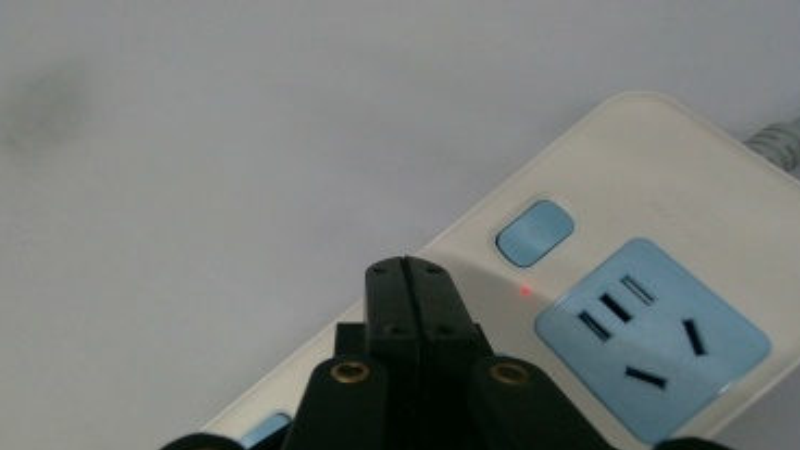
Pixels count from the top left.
How wide is the blue switch, for grasping purposes?

Probably around 1.1 cm.

Measure longest side of the blue switch.

It's about 1.8 cm long.

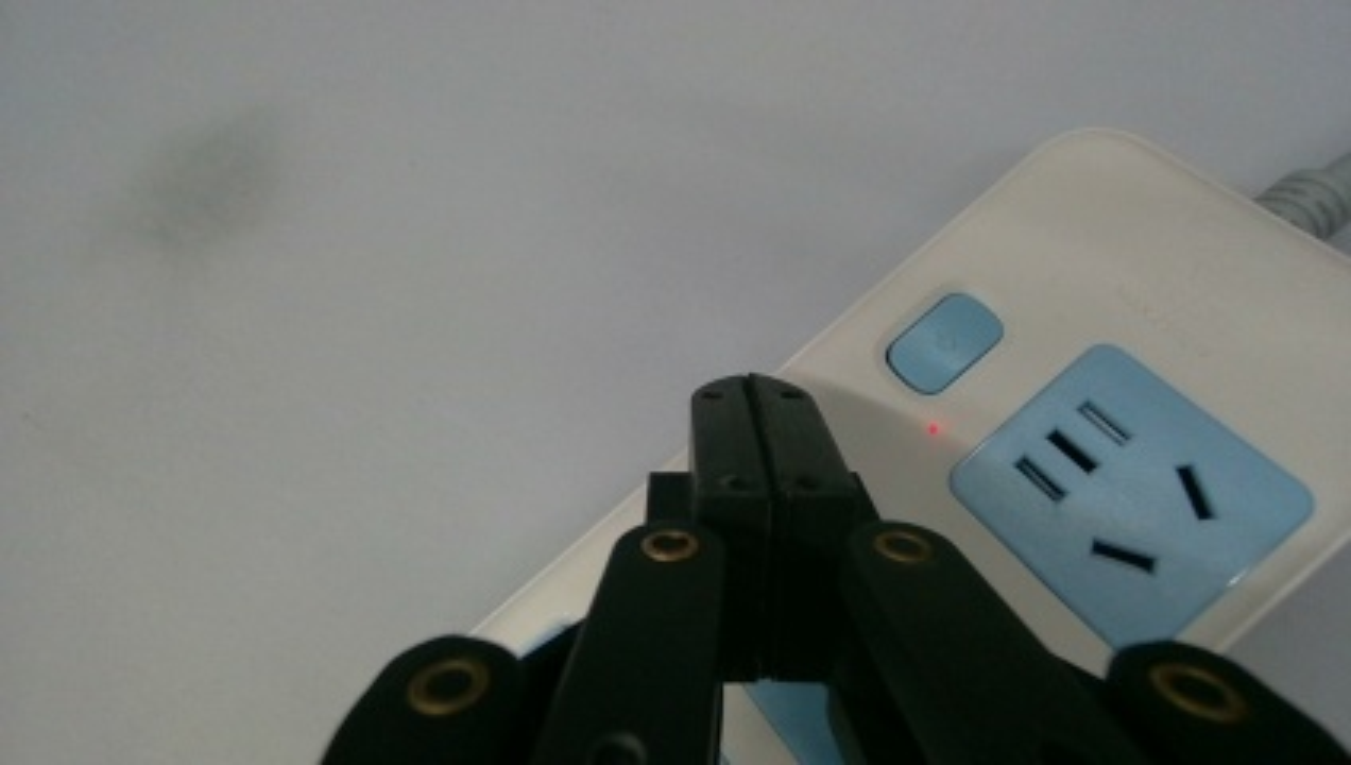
How wide is the small blue switch, for grasping purposes?

Probably around 1.1 cm.

Measure longest side of the small blue switch.

It's about 1.9 cm long.

